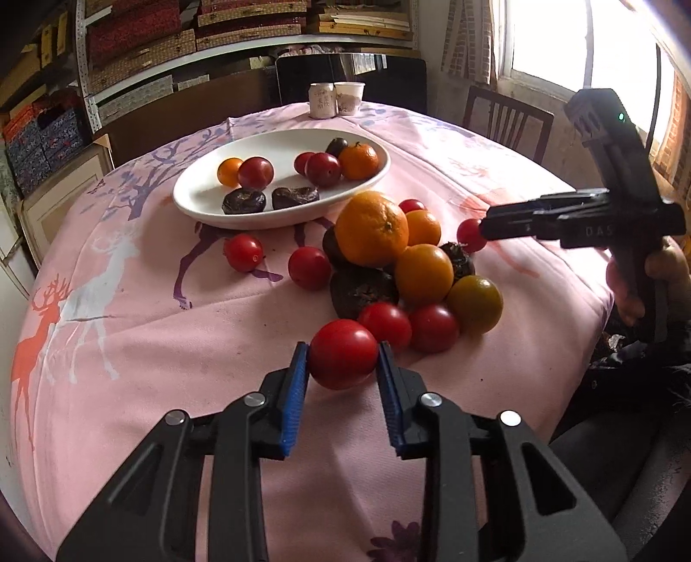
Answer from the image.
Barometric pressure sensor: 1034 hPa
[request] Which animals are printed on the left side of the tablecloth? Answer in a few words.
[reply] Deer with antlers
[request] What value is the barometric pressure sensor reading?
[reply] The barometric pressure sensor reads 1034 hPa.
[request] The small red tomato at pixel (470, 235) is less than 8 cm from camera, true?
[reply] No.
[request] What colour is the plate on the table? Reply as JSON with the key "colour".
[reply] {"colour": "white"}
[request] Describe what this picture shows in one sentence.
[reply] A black gripper is at a red tomato beside a pile of fruit on a cloth-covered table, with a plate of more fruit behind it and a second black gripper held by a hand on the right.
